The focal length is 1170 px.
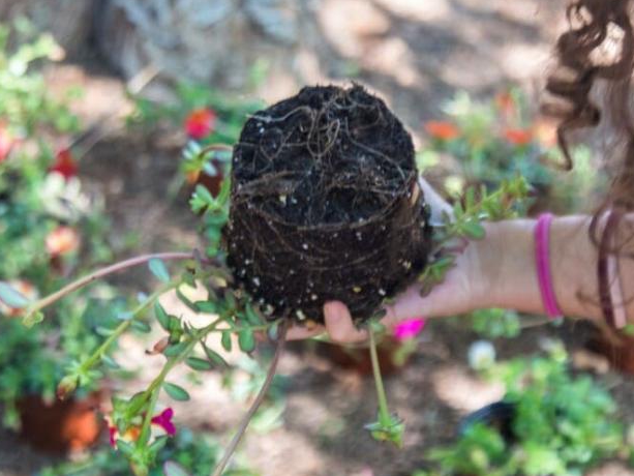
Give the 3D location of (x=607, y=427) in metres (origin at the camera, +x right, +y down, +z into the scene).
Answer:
(0.62, 0.41, 2.53)

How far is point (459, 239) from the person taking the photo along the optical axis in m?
1.55

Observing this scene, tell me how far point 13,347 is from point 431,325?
40.4 inches

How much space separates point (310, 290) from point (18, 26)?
2.13 meters

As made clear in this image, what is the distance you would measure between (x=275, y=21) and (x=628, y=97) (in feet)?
6.79

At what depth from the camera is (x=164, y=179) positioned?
319 centimetres

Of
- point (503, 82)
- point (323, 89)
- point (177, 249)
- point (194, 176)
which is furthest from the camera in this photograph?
point (503, 82)

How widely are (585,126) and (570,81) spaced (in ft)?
0.25

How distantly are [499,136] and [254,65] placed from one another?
72 cm

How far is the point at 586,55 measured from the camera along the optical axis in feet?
4.80

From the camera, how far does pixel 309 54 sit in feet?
11.3

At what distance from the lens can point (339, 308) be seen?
1433 millimetres

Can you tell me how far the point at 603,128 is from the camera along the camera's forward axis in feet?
5.85

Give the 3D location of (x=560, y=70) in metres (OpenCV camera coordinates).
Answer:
(0.33, -0.22, 1.59)

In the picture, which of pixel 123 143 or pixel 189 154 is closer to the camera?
pixel 189 154

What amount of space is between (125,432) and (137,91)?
1.93 m

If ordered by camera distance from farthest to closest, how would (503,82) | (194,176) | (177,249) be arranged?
1. (503,82)
2. (177,249)
3. (194,176)

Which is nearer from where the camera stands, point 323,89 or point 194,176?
point 323,89

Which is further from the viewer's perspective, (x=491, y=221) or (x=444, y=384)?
(x=444, y=384)

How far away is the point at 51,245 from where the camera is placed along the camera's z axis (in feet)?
8.17

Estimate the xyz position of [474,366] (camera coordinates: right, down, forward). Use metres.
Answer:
(0.36, 0.30, 2.72)

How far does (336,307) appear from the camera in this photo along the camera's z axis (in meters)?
1.43

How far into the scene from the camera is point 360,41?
3.75 metres
